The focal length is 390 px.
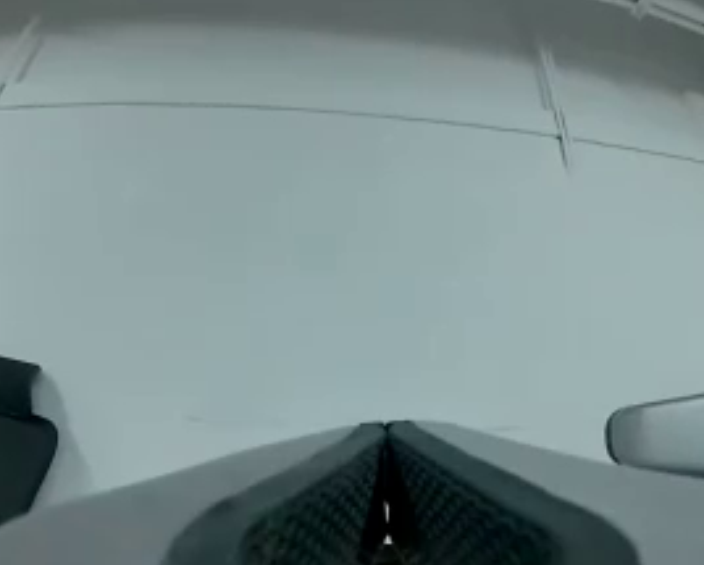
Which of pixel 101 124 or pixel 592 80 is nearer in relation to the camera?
pixel 101 124

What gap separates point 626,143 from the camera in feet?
4.876

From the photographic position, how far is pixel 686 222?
1.399m

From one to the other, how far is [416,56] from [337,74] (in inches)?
14.85

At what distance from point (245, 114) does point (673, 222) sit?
6.073ft

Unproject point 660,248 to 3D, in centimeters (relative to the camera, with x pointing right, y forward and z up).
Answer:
(125.8, 135.7, 10.8)

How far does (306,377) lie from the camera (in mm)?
1187

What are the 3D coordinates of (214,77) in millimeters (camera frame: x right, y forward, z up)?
(-583, 1461, 834)

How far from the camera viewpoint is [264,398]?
116.6 centimetres

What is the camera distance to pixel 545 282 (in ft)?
4.259

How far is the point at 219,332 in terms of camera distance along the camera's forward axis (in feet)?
3.960

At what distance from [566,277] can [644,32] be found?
1.840m

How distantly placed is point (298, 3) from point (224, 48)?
17.44 inches

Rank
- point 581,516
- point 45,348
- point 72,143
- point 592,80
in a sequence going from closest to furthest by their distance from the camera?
point 581,516 → point 45,348 → point 72,143 → point 592,80

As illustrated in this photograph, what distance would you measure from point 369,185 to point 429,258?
1.106 ft

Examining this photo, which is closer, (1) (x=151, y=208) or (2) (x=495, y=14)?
(1) (x=151, y=208)

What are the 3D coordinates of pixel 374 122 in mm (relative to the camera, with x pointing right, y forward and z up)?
(83, 1434, 615)

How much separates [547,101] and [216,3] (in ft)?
5.385

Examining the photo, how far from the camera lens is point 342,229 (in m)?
1.313

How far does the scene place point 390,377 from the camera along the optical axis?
1.199 metres

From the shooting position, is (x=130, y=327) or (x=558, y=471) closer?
(x=558, y=471)

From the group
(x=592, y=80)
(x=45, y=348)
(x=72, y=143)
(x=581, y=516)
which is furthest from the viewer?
(x=592, y=80)

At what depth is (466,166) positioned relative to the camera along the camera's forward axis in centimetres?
140.2
